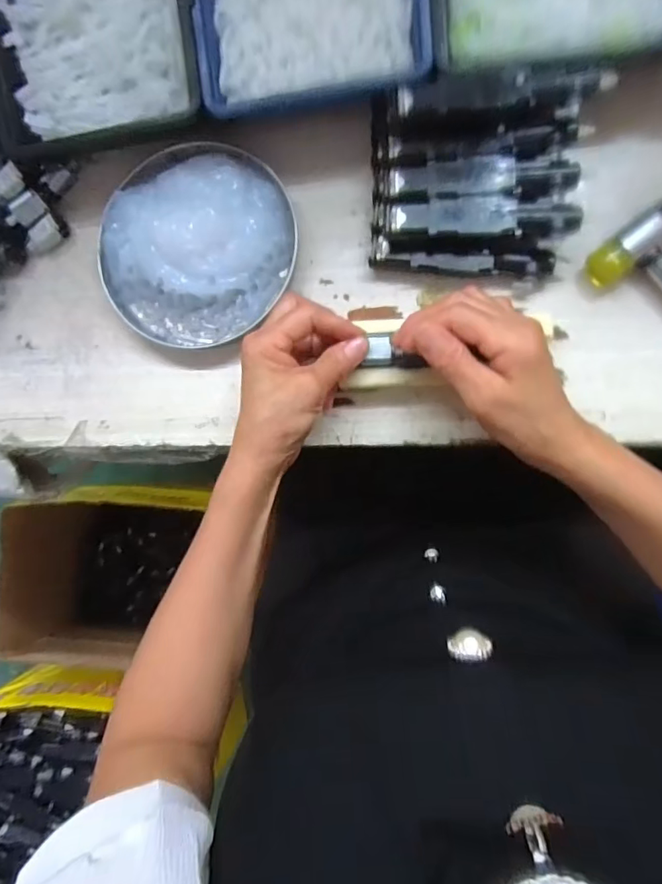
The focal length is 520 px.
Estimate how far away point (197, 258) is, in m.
0.363
